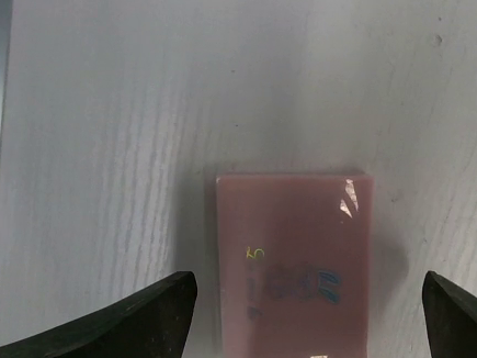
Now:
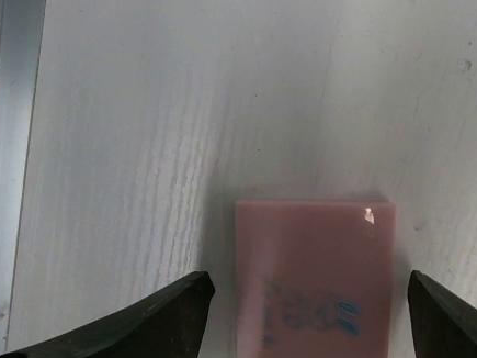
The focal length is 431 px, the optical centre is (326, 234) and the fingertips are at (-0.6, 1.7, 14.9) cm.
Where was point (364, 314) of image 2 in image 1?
[344, 283]
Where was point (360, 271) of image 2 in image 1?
[340, 242]
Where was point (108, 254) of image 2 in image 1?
[88, 232]
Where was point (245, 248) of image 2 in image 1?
[226, 222]
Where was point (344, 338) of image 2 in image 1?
[326, 307]
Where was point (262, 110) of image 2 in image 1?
[240, 86]
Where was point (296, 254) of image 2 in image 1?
[278, 226]
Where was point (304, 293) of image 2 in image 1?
[286, 264]
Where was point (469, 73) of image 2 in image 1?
[440, 48]
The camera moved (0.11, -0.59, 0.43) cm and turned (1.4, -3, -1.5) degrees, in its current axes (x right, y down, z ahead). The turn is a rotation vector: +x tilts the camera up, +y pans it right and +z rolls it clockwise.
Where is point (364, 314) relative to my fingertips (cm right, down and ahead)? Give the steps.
Same point in image 1: (344, 283)
Lens distortion: small
With the camera's turn undone = (344, 283) rotated by (-1.4, 3, 1.5) degrees = (365, 295)
Disparity in y = 295 - 314 = -19 px
Pixels from centre = 295 - 234 = 61 px
Depth = (focal length · move down - pixels from centre · move ahead) / disparity = (431 · (-0.59) - 61 · 0.43) / (-19) = (-254.29 - 26.23) / (-19) = -280.52 / (-19) = 14.8 cm
Right of the camera = (x - centre x) · depth / focal length = (364 - 326) · 14.8 / 431 = 1.3 cm
Down from the camera = (y - centre y) · depth / focal length = (314 - 234) · 14.8 / 431 = 2.7 cm
From the fingertips = (right, down, depth) - fingertips = (1.3, 2.7, 14.8) - (-0.6, 1.7, 14.9) = (1.9, 1.0, -0.1) cm
Would closing now pinch that exact spot? yes
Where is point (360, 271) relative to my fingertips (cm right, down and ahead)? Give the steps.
Same point in image 1: (340, 242)
Lens distortion: small
With the camera's turn undone = (340, 242) rotated by (-1.4, 3, 1.5) degrees = (362, 253)
Disparity in y = 253 - 271 = -18 px
Pixels from centre = 253 - 234 = 19 px
Depth = (focal length · move down - pixels from centre · move ahead) / disparity = (431 · (-0.59) - 19 · 0.43) / (-18) = (-254.29 - 8.17) / (-18) = -262.46 / (-18) = 14.6 cm
Right of the camera = (x - centre x) · depth / focal length = (360 - 326) · 14.6 / 431 = 1.2 cm
Down from the camera = (y - centre y) · depth / focal length = (271 - 234) · 14.6 / 431 = 1.3 cm
From the fingertips = (right, down, depth) - fingertips = (1.2, 1.3, 14.6) - (-0.6, 1.7, 14.9) = (1.8, -0.4, -0.3) cm
Would closing now pinch that exact spot? yes
